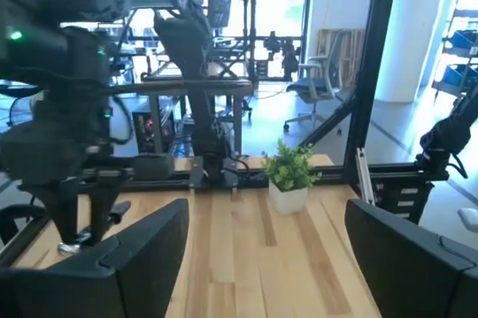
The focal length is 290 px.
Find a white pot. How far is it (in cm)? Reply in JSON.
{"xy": [289, 201], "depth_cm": 62.3}
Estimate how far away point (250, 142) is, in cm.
289.2
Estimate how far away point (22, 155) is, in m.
0.217
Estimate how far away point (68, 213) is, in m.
0.279
